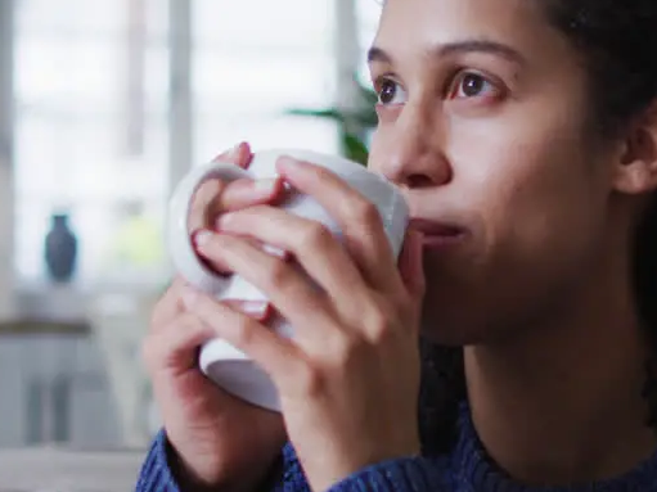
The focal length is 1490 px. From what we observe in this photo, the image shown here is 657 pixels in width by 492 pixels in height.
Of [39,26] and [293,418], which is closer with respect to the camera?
[293,418]

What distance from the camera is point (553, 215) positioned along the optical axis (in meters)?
0.87

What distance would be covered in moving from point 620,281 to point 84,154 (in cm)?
449

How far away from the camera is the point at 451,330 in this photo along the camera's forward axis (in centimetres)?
87

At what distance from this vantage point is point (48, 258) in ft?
16.8

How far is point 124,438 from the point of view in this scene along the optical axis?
11.6 ft

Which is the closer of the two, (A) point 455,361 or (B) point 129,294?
(A) point 455,361

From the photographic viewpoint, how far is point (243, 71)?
5.49 m

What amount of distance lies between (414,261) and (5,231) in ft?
14.3

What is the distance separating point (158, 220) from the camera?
5433mm

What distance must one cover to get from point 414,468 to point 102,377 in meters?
3.86

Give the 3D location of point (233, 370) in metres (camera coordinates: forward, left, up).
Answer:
(0.77, 0.05, -0.06)

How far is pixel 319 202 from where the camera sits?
0.73 m

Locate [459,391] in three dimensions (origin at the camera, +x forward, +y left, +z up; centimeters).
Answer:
(106, -9, -10)

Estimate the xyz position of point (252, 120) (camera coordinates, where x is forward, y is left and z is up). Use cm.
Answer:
(551, 27, 46)

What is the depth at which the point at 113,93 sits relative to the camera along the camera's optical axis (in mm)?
5381

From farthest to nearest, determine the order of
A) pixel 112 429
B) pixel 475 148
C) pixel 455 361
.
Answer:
pixel 112 429 > pixel 455 361 > pixel 475 148

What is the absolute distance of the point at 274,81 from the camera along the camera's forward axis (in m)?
5.53

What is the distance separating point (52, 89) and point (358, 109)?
9.23 ft

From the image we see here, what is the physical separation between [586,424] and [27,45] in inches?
180

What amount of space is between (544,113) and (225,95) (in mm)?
4645

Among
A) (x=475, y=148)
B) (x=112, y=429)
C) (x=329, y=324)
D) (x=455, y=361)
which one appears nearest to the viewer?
(x=329, y=324)

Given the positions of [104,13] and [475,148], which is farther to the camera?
[104,13]
